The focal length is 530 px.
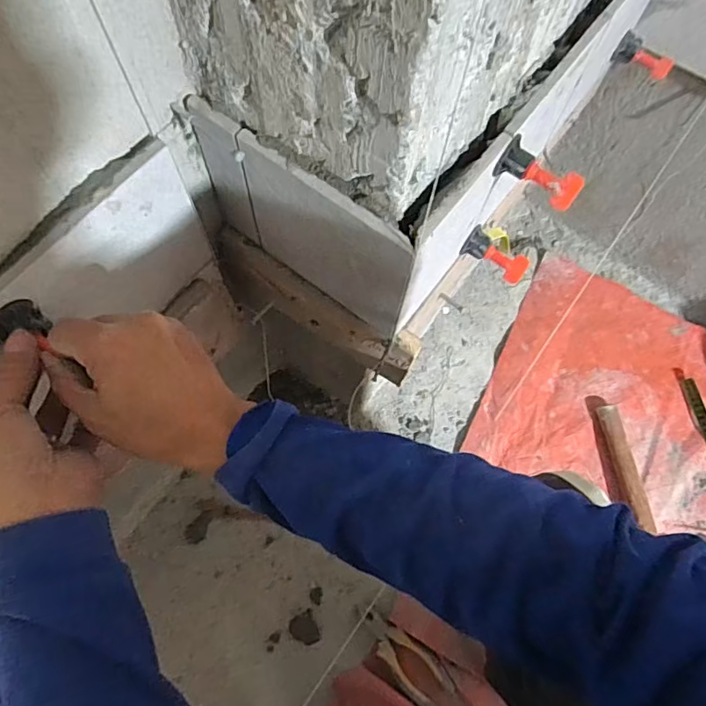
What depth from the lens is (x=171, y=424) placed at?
0.959 ft

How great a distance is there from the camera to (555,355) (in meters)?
0.88

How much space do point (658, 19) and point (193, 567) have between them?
2.926 ft

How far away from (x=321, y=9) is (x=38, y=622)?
0.32 metres

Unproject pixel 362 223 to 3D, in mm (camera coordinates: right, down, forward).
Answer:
(6, -85, 349)

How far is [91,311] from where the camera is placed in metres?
0.41

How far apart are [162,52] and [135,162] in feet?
0.23

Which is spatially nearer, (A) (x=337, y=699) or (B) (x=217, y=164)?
(B) (x=217, y=164)

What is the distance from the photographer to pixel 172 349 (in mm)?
302

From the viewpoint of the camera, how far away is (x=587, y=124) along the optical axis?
751 mm

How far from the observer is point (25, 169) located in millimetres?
307

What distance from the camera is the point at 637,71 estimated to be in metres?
0.65

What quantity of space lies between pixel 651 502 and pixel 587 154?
0.52m

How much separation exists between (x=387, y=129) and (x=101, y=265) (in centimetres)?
22.4

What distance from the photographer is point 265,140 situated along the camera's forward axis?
1.176 feet

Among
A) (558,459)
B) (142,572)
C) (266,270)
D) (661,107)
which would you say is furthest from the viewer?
(558,459)

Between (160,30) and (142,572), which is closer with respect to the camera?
(160,30)

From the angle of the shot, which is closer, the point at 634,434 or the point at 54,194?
the point at 54,194

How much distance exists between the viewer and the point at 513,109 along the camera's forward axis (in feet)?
1.25

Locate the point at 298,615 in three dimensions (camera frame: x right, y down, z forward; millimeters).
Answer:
(-76, 368, 748)

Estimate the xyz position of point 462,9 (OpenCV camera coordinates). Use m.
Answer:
(0.048, -0.152, 0.236)

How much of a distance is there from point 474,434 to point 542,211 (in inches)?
16.37

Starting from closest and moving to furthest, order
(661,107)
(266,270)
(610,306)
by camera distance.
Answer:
(266,270) → (661,107) → (610,306)
